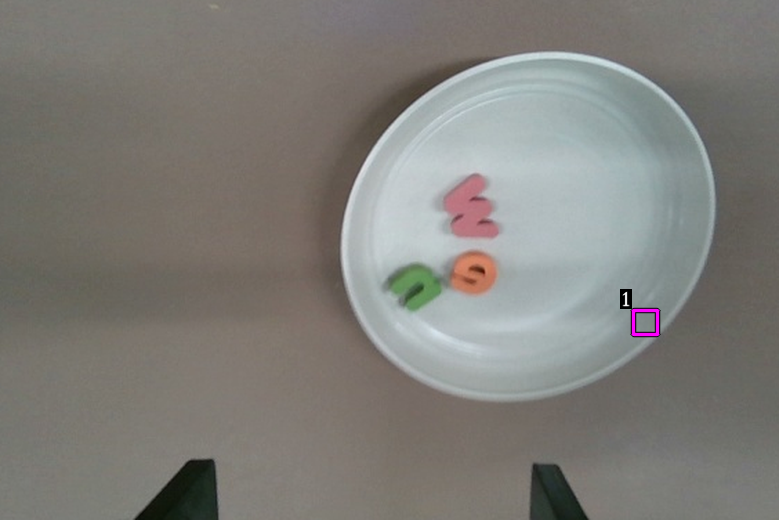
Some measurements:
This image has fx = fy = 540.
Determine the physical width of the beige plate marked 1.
7.8 inches
